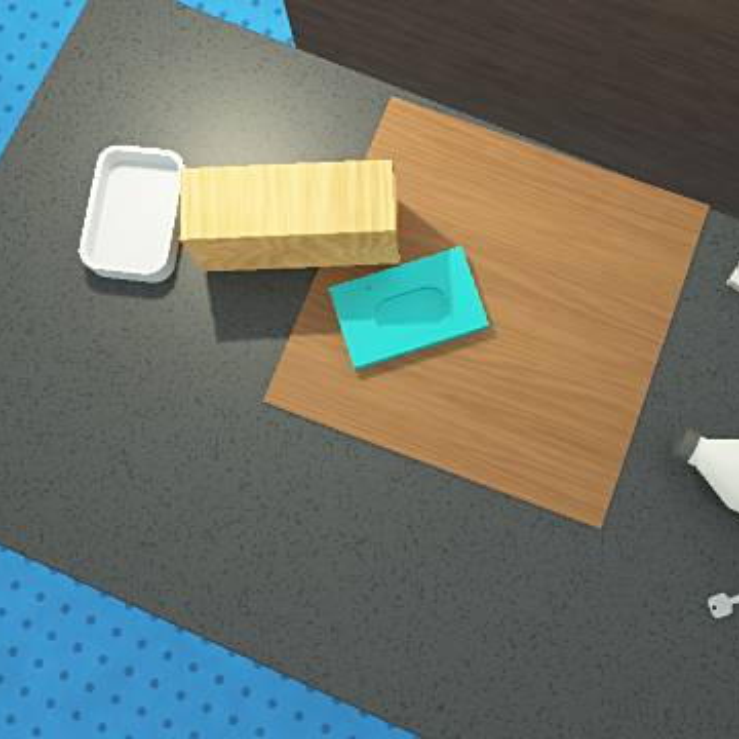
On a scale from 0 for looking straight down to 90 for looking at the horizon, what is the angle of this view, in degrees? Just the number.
13
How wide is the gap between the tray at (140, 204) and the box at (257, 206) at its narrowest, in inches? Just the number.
0.8
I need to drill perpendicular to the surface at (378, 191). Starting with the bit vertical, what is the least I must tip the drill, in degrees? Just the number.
0
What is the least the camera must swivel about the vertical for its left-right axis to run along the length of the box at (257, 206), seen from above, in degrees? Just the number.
2
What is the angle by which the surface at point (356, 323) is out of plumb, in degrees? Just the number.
90
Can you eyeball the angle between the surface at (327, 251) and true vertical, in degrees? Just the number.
0
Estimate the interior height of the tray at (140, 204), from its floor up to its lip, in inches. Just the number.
0.8
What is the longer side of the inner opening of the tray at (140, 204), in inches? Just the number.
4.6
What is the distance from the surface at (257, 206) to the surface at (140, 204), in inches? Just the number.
6.4
